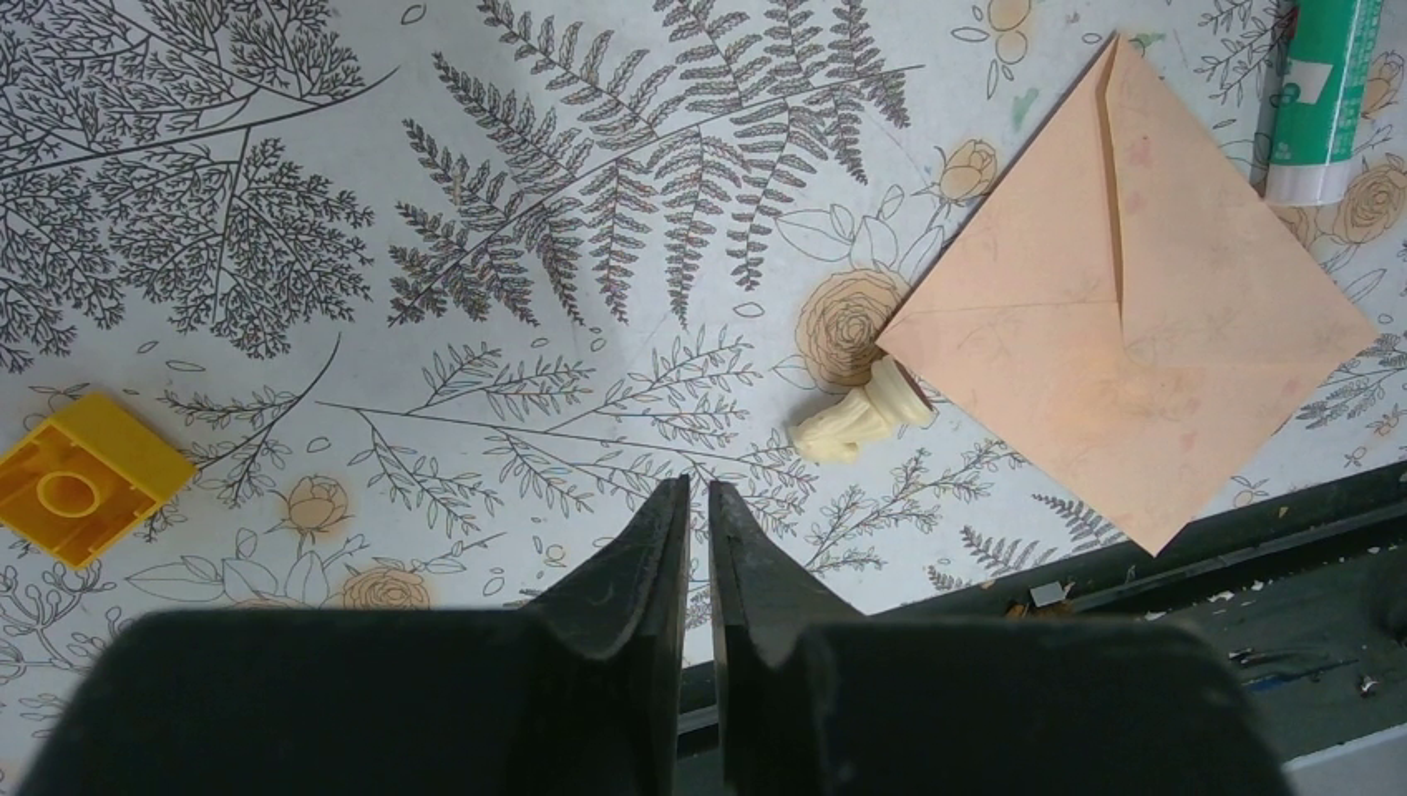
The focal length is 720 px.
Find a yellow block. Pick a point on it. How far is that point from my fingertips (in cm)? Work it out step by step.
Where the fingertips would meet: pixel (696, 495), depth ≈ 14.9 cm
Yellow block: pixel (90, 473), depth ≈ 17.8 cm
Forward = object depth − fingertip depth = 17.8 − 14.9 = 2.9 cm
Right of the fingertips ≈ -15.4 cm
Down from the fingertips ≈ -0.2 cm
Distance = √(forward² + right² + down²) = √(2.9² + (-15.4)² + (-0.2)²) = 15.7 cm
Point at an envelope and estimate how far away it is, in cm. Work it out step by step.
Position in the image: (1125, 322)
Edge pixels: (1029, 459), (1247, 183)
Size in the image = √((1247 − 1029)² + (459 − 183)²) = 352 px
Real size ≈ 11.2 cm
Distance = focal length × real size / size in the image = 720 × 11.2 / 352 = 22.9 cm
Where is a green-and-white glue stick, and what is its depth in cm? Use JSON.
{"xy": [1321, 50], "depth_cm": 20.4}
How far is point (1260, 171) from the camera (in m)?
0.230
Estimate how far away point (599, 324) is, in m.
0.209
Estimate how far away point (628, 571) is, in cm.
9.3
